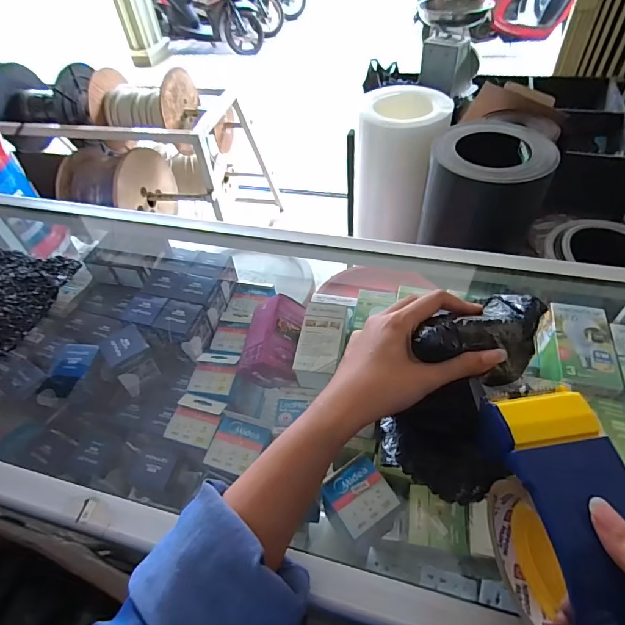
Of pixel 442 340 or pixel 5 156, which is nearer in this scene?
pixel 442 340

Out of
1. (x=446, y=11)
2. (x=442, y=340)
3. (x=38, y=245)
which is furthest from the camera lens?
(x=446, y=11)

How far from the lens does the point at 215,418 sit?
1.649 ft

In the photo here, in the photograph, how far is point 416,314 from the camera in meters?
0.293

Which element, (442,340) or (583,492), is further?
(442,340)

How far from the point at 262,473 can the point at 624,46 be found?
7.993ft

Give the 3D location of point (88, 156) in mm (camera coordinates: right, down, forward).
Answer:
(-789, -550, 1409)

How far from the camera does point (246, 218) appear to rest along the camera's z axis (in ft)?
7.511

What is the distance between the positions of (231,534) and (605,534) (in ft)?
0.655

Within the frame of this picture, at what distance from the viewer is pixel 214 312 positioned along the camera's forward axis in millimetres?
590

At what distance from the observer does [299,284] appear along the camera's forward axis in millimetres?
987

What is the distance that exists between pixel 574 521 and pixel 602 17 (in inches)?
90.65

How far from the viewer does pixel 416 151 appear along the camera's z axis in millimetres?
958

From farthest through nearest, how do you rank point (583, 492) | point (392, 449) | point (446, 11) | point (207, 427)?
point (446, 11)
point (207, 427)
point (392, 449)
point (583, 492)

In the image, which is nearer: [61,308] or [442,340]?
[442,340]

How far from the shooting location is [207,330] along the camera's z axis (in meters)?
0.580

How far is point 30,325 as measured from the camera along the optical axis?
0.473 meters

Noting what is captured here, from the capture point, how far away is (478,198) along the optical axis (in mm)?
769

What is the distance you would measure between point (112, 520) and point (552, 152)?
2.870 ft

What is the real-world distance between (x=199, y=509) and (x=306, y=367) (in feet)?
0.801

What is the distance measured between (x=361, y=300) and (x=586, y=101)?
1.893m

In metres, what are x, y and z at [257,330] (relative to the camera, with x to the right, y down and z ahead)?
(-0.074, 0.024, 0.540)

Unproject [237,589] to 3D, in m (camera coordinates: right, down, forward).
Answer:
(-0.043, 0.157, 0.226)
